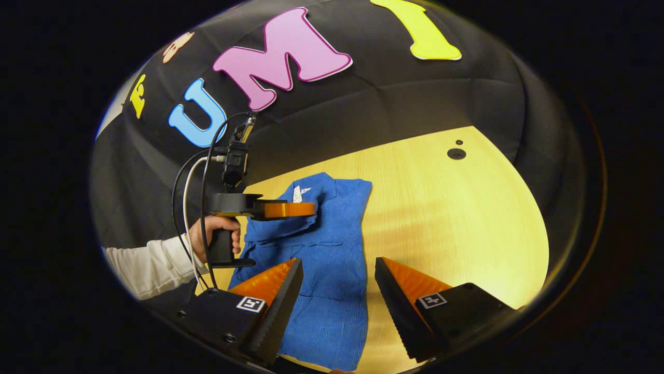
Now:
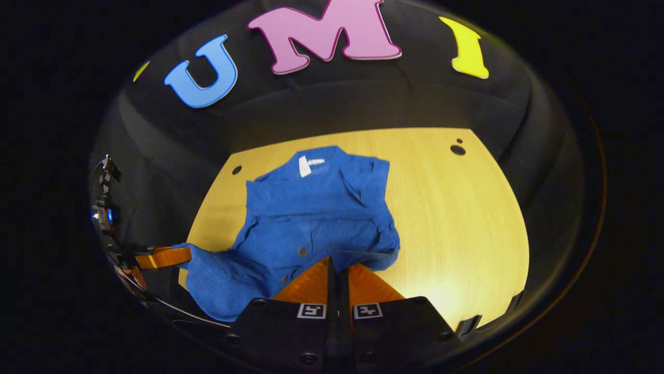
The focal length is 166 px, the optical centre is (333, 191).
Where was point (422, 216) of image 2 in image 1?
[402, 241]
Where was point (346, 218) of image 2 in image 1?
[321, 246]
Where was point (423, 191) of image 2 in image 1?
[408, 211]
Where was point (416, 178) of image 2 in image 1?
[401, 196]
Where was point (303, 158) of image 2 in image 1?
[297, 187]
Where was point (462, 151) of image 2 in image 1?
[463, 154]
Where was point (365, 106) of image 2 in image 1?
[345, 127]
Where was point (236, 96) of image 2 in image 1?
[232, 135]
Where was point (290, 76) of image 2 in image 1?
[267, 111]
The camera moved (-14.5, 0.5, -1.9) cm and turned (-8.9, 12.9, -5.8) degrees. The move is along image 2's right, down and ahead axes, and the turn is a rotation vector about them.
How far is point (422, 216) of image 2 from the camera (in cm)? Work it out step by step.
In image 1: (402, 241)
Lens distortion: too large to triangulate
Estimated depth ≈ 32.7 cm
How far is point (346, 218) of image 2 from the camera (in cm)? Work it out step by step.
In image 1: (321, 246)
Lens distortion: too large to triangulate
Estimated depth ≈ 36.3 cm
